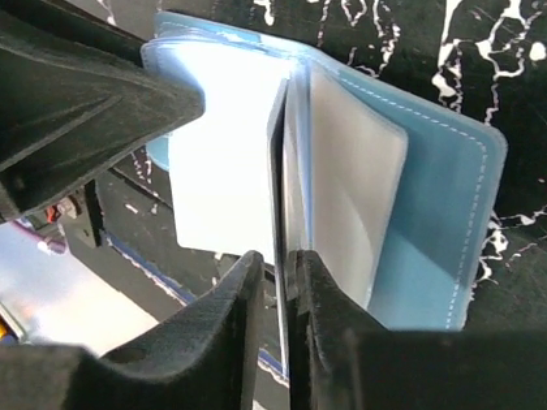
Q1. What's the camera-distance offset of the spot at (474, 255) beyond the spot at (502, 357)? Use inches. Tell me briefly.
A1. 4.9 inches more distance.

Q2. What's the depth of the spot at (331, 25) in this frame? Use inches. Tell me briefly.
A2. Looks like 6.5 inches.

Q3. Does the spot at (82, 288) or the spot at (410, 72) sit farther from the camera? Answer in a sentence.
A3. It's the spot at (82, 288).

